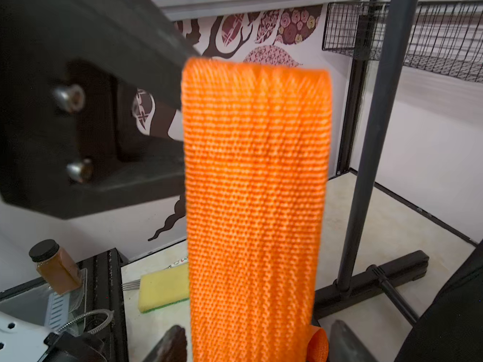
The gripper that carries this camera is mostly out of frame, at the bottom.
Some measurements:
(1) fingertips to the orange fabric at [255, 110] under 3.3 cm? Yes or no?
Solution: No.
